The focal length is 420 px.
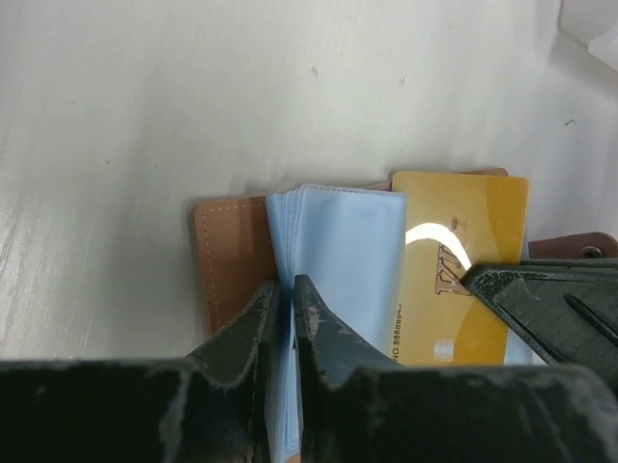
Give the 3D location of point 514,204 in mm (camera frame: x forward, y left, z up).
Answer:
(172, -83, 11)

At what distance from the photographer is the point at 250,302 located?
0.373 ft

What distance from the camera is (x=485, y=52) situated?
0.20m

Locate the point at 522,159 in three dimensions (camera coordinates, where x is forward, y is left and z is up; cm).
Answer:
(22.1, -11.1, 3.8)

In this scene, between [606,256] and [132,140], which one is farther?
[606,256]

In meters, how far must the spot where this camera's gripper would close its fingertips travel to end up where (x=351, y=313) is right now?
0.03

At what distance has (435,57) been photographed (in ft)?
0.61

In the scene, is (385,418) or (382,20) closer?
(385,418)

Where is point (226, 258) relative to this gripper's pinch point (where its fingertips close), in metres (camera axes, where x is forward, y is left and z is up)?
(-0.008, 0.020, 0.010)

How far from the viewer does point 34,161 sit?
0.376 ft

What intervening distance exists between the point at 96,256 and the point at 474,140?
6.76 inches

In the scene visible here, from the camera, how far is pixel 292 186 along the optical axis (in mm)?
156

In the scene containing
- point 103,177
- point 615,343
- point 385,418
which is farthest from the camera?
point 615,343

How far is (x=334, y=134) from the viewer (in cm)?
16.3

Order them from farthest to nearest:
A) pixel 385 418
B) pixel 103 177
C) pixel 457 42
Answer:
pixel 457 42, pixel 103 177, pixel 385 418

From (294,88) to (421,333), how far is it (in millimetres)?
110

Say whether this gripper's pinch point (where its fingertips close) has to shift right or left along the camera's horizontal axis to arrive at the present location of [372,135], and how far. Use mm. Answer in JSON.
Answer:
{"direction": "right", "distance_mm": 34}

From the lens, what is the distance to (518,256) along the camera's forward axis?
17.3 cm

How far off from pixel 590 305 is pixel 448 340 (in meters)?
0.05

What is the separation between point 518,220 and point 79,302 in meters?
0.16

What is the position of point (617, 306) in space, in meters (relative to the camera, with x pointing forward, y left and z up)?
(0.158, -0.115, -0.028)

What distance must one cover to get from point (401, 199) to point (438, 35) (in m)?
0.08

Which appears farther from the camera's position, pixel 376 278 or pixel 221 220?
pixel 376 278

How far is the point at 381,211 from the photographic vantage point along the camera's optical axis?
0.528ft

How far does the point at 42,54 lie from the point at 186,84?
4.1 centimetres

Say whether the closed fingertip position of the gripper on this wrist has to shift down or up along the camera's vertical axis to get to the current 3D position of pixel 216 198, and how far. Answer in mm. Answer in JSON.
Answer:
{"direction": "up", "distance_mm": 30}

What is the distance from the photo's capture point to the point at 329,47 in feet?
0.52
